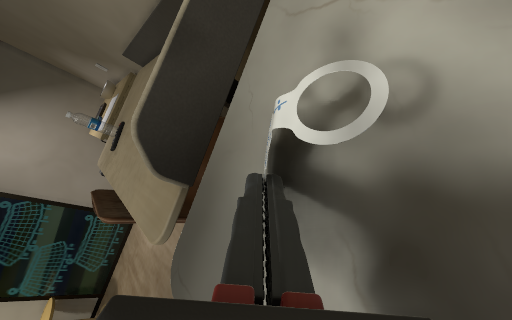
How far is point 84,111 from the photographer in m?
2.563

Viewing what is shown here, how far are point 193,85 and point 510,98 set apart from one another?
1.398 ft

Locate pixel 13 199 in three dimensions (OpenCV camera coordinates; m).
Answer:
(-2.463, 0.401, 2.279)

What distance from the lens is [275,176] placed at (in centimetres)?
15.9

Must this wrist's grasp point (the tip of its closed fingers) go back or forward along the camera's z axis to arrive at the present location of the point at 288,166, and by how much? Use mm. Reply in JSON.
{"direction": "forward", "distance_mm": 21}

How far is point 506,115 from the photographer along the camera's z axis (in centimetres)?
10.4

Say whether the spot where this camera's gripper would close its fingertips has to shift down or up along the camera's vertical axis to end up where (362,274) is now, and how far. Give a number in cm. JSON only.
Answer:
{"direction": "down", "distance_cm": 4.5}

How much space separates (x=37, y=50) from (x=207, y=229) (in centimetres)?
281.7

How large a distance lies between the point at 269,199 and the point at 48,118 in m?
3.188

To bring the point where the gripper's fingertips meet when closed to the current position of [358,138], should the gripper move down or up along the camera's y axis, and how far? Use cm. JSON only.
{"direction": "up", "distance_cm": 3.2}

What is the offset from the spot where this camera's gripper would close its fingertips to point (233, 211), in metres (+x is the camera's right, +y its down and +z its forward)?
(-0.028, 0.032, 0.052)

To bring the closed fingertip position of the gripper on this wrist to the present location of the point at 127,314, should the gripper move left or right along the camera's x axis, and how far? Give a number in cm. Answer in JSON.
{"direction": "left", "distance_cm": 3.5}

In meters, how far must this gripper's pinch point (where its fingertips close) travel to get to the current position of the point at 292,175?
0.028

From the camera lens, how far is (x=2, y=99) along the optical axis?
216.0 centimetres

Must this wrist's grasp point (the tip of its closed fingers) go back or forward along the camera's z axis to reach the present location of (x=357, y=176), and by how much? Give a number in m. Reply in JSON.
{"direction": "back", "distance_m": 0.024}

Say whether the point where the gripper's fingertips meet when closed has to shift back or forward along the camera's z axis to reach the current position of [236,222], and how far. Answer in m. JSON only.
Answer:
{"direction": "back", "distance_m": 0.062}

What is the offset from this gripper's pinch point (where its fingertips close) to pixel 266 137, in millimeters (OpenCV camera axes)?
(5, -40, 54)

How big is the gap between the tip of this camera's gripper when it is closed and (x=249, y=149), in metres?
0.074

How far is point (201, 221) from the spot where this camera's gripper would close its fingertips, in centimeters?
12.0

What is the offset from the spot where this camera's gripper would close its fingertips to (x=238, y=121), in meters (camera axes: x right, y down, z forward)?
(-0.027, -0.064, 0.102)
